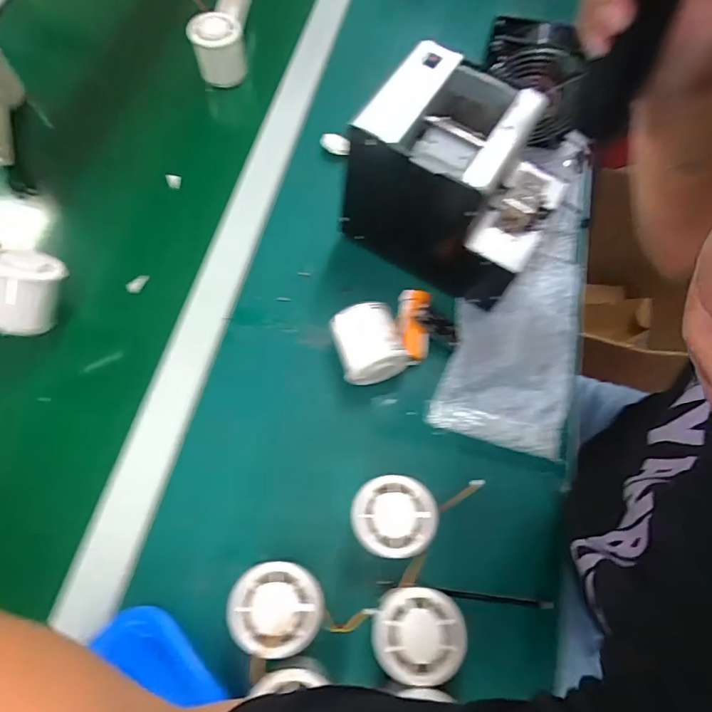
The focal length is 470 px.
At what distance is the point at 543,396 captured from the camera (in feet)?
1.473

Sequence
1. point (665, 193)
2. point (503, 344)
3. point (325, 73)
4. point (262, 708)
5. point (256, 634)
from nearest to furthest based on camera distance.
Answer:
point (262, 708), point (256, 634), point (665, 193), point (503, 344), point (325, 73)

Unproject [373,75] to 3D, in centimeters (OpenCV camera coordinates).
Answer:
(2.2, -35.1, 58.4)

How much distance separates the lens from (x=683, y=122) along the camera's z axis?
30.7 centimetres

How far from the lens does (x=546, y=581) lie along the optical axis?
0.390m

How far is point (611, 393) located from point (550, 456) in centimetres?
25.5

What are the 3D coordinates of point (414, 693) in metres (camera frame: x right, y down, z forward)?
(0.038, 0.224, 0.309)

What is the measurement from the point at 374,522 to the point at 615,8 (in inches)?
13.46

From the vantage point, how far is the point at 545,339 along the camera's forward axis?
463 mm

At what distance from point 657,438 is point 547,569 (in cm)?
14.9

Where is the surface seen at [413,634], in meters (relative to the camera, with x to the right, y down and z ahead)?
(0.039, 0.191, 0.320)

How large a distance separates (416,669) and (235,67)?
637mm

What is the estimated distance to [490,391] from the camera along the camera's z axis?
1.465 ft

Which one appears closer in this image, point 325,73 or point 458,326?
point 458,326

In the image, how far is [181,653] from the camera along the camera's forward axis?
1.133 feet

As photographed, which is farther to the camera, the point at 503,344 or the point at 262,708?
the point at 503,344

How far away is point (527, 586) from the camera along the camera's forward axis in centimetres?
39.0

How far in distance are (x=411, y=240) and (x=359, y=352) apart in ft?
0.522

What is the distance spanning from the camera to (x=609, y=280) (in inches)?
45.43

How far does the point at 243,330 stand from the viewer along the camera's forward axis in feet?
1.494

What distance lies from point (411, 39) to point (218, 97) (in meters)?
0.269

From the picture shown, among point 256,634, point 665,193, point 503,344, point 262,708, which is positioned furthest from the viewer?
point 503,344

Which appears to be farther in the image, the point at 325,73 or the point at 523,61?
the point at 325,73
